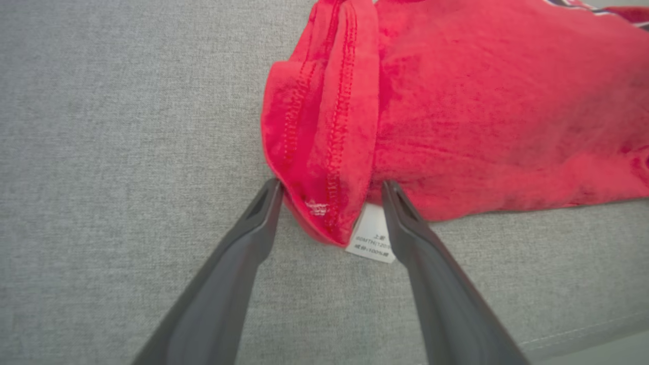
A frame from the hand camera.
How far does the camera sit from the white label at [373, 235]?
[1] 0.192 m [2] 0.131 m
2
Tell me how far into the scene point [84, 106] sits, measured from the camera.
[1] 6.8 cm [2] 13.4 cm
2
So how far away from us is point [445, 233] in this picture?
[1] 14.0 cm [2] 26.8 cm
1
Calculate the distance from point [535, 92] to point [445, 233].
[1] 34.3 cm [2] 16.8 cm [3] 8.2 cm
3
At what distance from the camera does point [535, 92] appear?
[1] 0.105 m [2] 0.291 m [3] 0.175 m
1
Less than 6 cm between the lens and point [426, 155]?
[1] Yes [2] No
2
